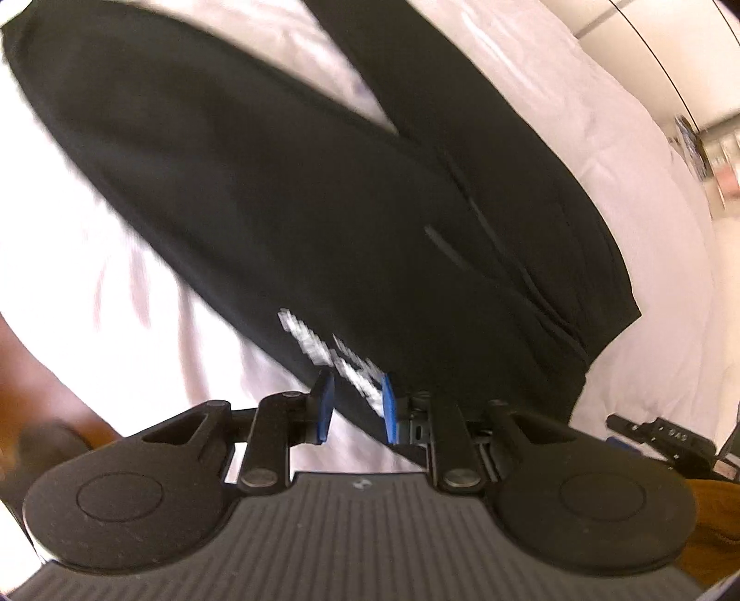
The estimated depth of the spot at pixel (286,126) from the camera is 11 in.
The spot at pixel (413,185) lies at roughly 13 in from the camera.
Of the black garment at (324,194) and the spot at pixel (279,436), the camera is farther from the black garment at (324,194).
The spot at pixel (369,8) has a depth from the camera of 15 in.
